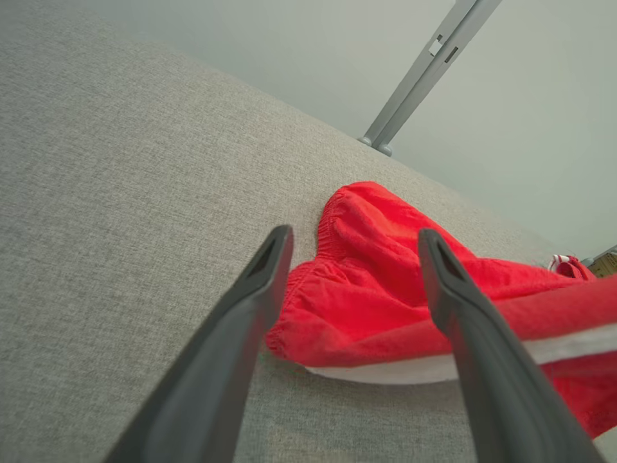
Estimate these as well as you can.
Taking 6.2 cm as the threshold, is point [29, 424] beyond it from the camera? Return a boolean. true
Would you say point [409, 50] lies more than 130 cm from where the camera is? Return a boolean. false
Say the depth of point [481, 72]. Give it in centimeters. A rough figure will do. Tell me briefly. 55 cm or so.
